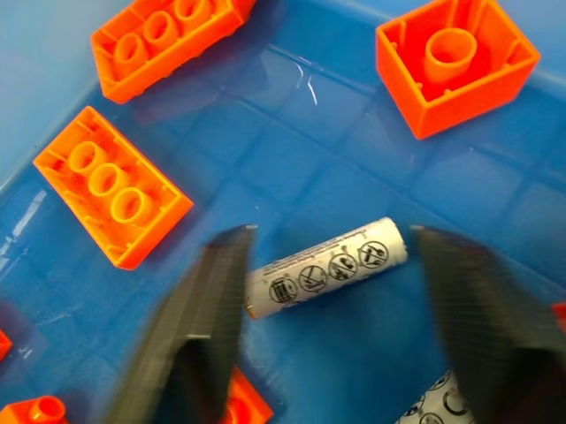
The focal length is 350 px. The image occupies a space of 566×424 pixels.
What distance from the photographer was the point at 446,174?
10.9 cm

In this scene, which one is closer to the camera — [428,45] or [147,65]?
[428,45]

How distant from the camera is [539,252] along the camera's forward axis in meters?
0.097

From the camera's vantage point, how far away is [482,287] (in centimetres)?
6.8

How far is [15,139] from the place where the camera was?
0.154m

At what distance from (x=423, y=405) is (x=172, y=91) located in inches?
5.63

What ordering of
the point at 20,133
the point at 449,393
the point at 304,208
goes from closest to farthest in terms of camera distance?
the point at 449,393
the point at 304,208
the point at 20,133

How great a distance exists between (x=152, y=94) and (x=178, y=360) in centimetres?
12.3

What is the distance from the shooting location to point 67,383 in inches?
4.97

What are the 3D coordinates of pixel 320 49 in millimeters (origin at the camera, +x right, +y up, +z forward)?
(16, 64, 136)

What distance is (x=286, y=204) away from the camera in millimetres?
120

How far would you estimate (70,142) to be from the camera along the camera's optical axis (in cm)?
14.5

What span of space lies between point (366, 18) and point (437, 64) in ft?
0.158

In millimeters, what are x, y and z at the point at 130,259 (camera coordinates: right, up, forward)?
(-53, -17, 124)

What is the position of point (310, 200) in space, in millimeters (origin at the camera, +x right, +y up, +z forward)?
(11, 4, 118)

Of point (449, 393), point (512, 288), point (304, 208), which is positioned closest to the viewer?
point (512, 288)

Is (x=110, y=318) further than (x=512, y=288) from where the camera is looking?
Yes

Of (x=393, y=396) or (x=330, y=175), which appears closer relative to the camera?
(x=393, y=396)

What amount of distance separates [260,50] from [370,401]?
132 millimetres

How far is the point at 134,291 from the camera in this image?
125 millimetres

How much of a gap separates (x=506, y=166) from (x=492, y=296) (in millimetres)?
57

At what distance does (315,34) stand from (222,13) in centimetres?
3.8

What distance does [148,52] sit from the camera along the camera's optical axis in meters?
0.146
